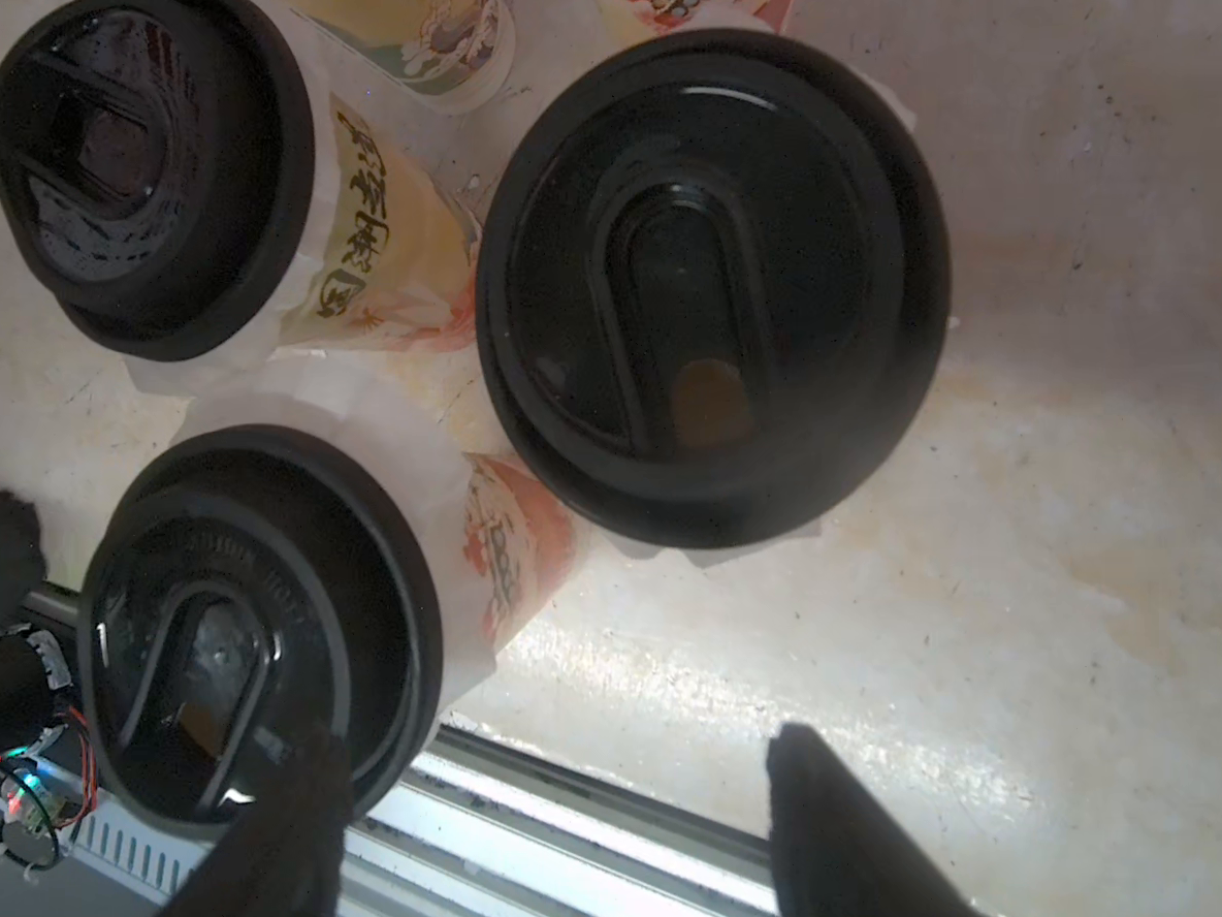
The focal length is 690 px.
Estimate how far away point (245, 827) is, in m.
0.075
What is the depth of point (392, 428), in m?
0.155
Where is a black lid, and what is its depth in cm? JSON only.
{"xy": [148, 99], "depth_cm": 16.3}
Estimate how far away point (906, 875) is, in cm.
6.7
